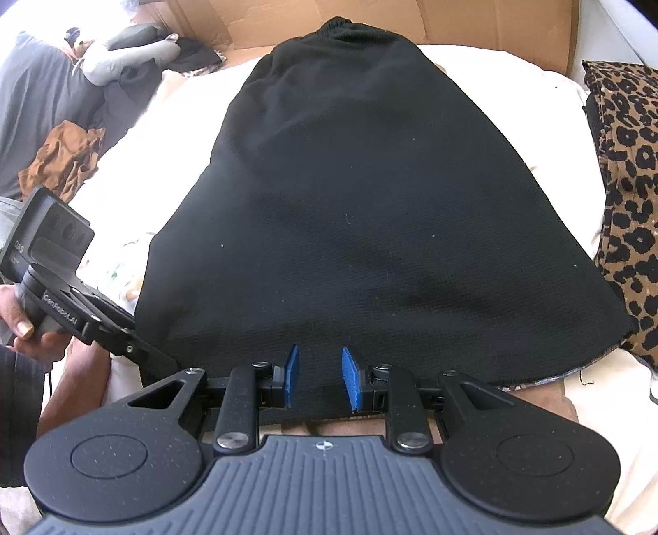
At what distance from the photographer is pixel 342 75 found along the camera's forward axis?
0.832ft

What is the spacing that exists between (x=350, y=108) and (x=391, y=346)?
19.9 cm

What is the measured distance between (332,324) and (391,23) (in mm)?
364

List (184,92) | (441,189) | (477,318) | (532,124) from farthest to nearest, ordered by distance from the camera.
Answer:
(184,92)
(532,124)
(441,189)
(477,318)

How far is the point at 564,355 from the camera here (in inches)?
4.78

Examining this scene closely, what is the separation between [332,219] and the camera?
0.20 meters

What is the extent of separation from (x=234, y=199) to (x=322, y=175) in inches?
2.90

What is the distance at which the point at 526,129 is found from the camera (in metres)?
0.22

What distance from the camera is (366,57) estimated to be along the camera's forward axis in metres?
0.25

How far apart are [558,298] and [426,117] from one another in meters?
0.16

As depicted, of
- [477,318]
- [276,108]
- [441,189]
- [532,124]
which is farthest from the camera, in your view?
[276,108]

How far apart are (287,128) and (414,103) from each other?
11.5 cm

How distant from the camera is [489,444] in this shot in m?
0.05

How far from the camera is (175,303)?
0.701ft

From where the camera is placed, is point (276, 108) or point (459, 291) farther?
point (276, 108)

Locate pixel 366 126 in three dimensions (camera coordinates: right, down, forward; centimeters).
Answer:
(3.2, -12.3, 22.0)

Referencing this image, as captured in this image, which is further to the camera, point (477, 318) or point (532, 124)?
point (532, 124)

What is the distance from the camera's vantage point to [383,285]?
173 mm

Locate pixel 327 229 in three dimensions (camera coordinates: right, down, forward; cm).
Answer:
(0.1, -3.5, 19.7)

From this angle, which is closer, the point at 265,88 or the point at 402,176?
the point at 402,176

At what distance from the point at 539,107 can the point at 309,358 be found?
321mm

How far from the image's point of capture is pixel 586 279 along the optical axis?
0.415ft

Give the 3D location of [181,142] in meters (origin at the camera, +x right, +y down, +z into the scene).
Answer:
(-0.177, -0.172, 0.316)
